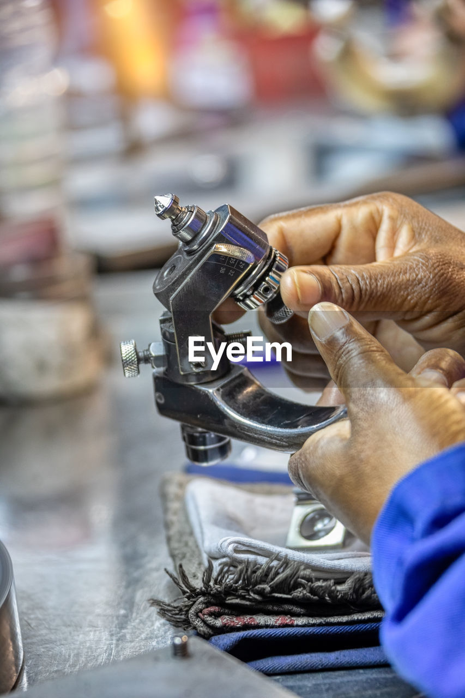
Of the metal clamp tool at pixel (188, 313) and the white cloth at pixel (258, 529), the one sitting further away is the white cloth.
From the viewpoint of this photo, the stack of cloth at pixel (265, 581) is 0.54 metres away.
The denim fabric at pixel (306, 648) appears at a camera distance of 0.52 metres.
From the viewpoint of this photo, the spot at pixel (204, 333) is 0.53 metres away.
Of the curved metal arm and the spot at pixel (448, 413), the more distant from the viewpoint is the curved metal arm.
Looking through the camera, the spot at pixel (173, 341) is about 0.53 metres away.
